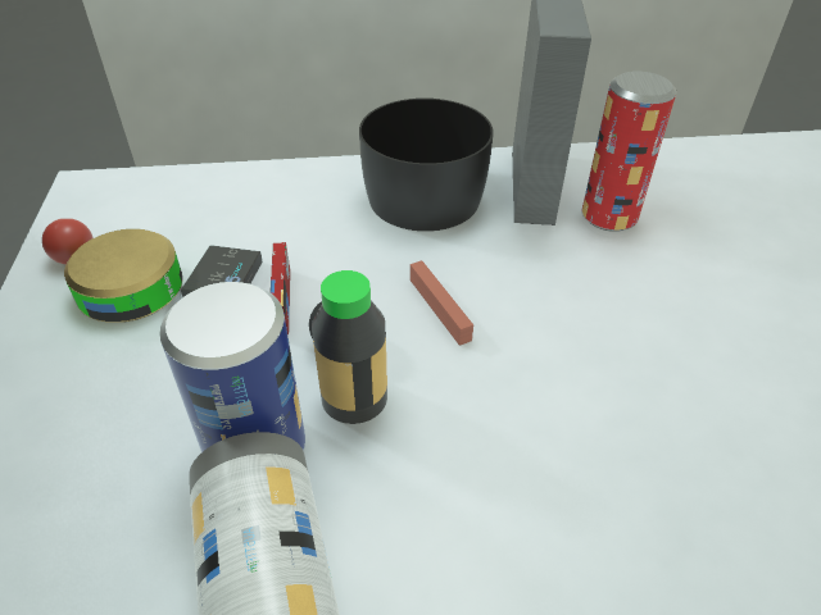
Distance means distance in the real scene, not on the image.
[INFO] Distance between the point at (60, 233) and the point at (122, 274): 8.3 cm
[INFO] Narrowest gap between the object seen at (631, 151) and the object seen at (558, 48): 2.6 cm
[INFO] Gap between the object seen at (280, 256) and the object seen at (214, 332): 7.0 cm
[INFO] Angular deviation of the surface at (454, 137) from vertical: 4 deg
